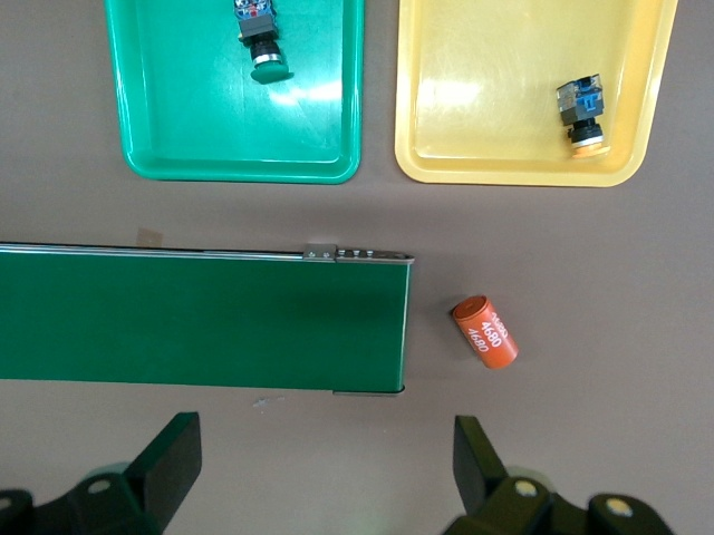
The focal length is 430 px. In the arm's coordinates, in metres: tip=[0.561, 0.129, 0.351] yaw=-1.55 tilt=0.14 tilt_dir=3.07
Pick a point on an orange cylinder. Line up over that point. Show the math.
Orange cylinder: at (476, 318)
Where the gripper would land: (349, 256)
Offset right in the picture ≈ 0.143 m
Offset up in the picture ≈ -0.081 m
Picture right, in the arm's axes = (cos(yaw), sin(yaw)) = (cos(-1.55), sin(-1.55)) = (0.021, -1.000)
Picture up, in the arm's axes = (-sin(yaw), cos(yaw)) = (1.000, 0.021)
Move = offset right * picture right + offset up * picture up = 0.143 * (0.021, -1.000) + (-0.081) * (1.000, 0.021) = (-0.078, -0.145) m
Goal = tip + move = (0.561, 0.129) + (-0.078, -0.145) = (0.483, -0.016) m
Distance to move = sqrt((-0.078)^2 + (-0.145)^2) = 0.165 m
Lined up before moving (within 0.02 m)? 0.165 >= 0.02, so no
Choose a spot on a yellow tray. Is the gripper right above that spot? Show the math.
Yellow tray: at (484, 64)
Where the gripper would land: (349, 256)
Offset right in the picture ≈ 0.145 m
Offset up in the picture ≈ 0.193 m
Picture right, in the arm's axes = (cos(yaw), sin(yaw)) = (cos(-1.55), sin(-1.55)) = (0.021, -1.000)
Picture up, in the arm's axes = (-sin(yaw), cos(yaw)) = (1.000, 0.021)
Move = offset right * picture right + offset up * picture up = 0.145 * (0.021, -1.000) + 0.193 * (1.000, 0.021) = (0.196, -0.141) m
Goal = tip + move = (0.561, 0.129) + (0.196, -0.141) = (0.757, -0.012) m
Distance to move = sqrt(0.196^2 + (-0.141)^2) = 0.241 m
Lined up (within 0.02 m)? 0.241 >= 0.02, so no
